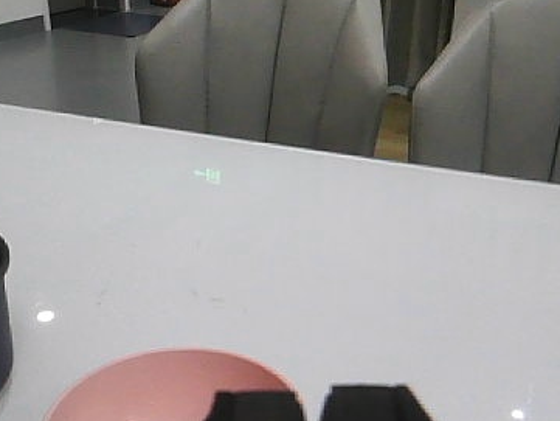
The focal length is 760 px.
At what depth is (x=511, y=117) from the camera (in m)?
1.271

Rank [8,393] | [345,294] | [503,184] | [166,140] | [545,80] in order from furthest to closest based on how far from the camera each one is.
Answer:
[545,80], [166,140], [503,184], [345,294], [8,393]

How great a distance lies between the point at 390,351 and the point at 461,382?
5.8cm

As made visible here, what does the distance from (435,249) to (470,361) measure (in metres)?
0.184

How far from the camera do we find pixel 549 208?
819 mm

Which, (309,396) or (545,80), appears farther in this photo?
(545,80)

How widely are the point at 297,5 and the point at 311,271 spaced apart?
859mm

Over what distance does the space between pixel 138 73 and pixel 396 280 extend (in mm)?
883

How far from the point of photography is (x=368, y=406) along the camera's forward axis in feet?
0.338

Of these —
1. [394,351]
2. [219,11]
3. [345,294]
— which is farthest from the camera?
[219,11]

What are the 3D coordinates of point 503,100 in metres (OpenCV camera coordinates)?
(0.370, -0.182, 1.268)

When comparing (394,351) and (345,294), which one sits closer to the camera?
(394,351)

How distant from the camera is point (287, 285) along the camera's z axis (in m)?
0.647

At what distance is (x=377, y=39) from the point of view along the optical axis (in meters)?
1.316

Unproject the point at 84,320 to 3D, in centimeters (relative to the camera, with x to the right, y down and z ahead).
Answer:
(-14.9, 8.4, 58.4)

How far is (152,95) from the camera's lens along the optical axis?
1.411 meters

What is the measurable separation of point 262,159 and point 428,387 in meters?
0.467

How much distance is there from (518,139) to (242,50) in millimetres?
525

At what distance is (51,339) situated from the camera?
22.03 inches

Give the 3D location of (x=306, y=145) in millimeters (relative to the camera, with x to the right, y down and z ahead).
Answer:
(49, -121, 1423)

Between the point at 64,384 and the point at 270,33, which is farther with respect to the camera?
the point at 270,33

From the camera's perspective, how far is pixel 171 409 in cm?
43.9

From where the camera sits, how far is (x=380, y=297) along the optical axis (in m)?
0.633
